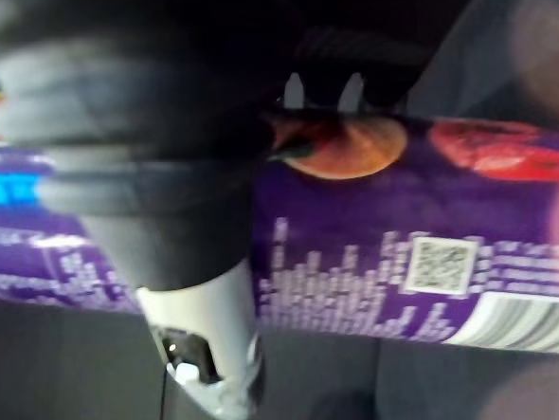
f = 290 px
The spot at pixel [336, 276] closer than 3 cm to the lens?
no
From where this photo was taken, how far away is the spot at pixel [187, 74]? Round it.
around 4 cm
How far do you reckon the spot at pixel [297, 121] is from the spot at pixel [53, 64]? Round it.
around 6 cm
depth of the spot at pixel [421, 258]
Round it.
around 8 cm
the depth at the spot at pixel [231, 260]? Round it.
around 6 cm
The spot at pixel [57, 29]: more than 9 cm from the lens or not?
no
